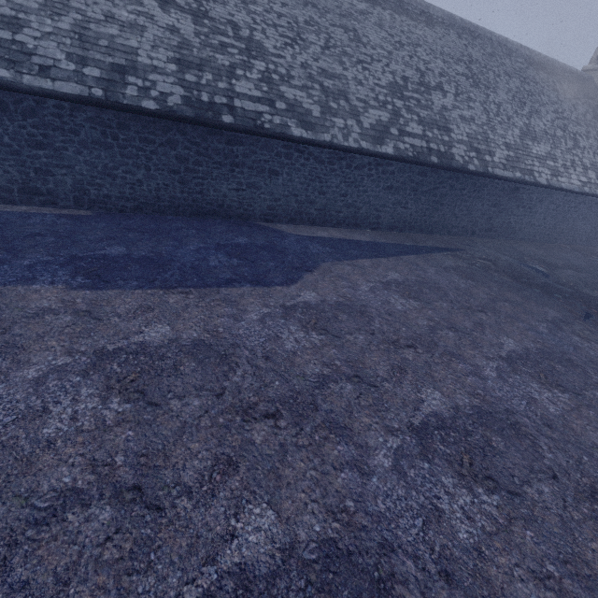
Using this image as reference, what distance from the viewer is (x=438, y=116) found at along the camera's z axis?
1241cm

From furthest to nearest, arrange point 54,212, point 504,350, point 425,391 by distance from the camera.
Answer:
point 54,212
point 504,350
point 425,391

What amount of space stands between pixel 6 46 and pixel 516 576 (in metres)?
13.1

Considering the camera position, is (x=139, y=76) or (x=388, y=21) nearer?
(x=139, y=76)

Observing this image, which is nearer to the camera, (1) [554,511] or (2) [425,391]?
(1) [554,511]

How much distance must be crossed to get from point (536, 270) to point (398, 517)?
12.7 meters

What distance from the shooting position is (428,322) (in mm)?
6938

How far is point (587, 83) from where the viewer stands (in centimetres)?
1900

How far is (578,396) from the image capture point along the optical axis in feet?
18.6

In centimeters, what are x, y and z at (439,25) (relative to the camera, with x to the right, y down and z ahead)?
(685, -1331, 1456)

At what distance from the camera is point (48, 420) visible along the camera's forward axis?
3443 millimetres

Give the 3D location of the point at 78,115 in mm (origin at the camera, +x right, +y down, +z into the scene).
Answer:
(-5577, -4653, 7578)

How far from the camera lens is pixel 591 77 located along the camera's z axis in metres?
19.5

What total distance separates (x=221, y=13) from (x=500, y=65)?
14597 mm

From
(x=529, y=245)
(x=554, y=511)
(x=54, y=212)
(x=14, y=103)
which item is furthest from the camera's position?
(x=529, y=245)

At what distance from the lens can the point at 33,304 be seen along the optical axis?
16.5 feet

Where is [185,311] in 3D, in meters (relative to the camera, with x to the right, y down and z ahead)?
(-2.13, 0.24, 5.61)

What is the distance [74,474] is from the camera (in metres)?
3.04

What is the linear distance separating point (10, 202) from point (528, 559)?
12.5 metres

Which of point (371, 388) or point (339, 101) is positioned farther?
point (339, 101)

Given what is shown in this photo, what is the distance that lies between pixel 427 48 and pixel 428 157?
638 cm

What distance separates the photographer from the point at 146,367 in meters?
4.34

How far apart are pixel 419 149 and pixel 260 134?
20.7 feet
